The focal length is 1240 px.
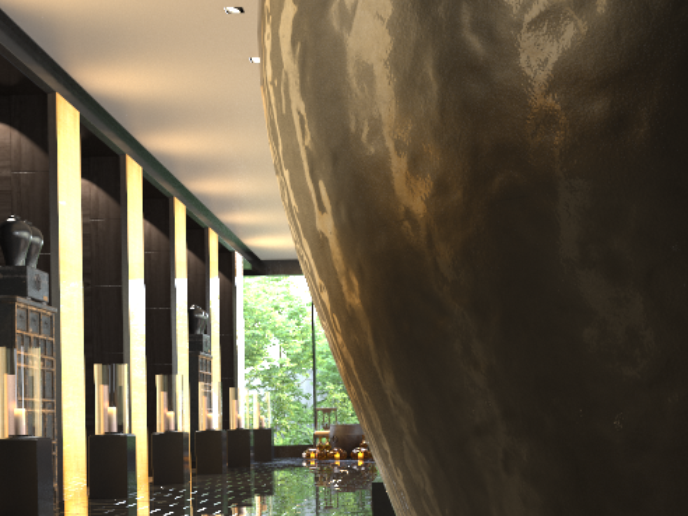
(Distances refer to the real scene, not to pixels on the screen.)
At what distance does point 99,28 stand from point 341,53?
11956 mm

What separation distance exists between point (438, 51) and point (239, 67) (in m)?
13.0

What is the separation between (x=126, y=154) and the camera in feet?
52.7

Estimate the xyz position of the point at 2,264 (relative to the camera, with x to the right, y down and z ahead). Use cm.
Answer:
(-345, 9, 1284)

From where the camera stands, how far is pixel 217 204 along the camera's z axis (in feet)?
68.7

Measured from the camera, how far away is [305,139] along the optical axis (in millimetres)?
295

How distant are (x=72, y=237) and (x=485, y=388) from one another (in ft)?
44.2

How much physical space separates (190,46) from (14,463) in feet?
14.9

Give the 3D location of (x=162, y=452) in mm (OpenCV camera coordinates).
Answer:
(-2303, 2471, 15736)

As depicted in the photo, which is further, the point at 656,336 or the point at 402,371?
the point at 402,371

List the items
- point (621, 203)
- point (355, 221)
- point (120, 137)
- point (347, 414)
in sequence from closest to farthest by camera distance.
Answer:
point (621, 203) < point (355, 221) < point (120, 137) < point (347, 414)

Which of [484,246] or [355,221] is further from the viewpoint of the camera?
[355,221]

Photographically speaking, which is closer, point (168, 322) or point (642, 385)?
point (642, 385)

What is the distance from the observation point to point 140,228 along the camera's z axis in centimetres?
1663

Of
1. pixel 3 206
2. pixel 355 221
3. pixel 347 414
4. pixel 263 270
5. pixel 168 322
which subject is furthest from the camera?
pixel 347 414

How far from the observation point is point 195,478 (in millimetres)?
17013

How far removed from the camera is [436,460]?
28cm

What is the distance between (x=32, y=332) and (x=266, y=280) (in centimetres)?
2157

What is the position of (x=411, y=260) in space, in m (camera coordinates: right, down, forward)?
(0.01, 0.00, 0.26)

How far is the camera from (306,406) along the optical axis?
3281 cm

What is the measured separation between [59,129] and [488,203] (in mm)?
13331

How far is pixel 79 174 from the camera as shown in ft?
45.4

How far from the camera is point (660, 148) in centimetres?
22
